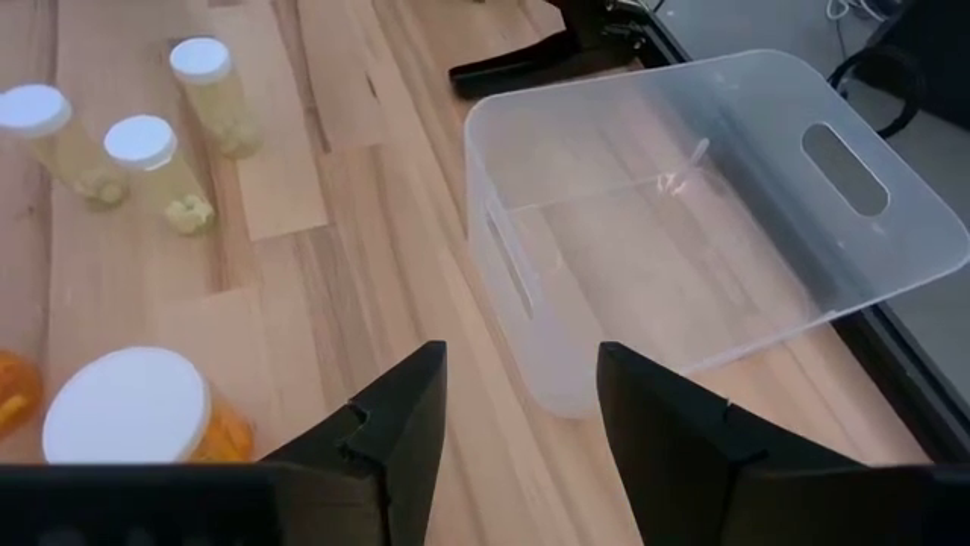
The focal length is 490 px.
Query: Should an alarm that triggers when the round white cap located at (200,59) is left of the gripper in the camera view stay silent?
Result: no
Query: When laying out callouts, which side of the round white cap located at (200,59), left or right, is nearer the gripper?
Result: right
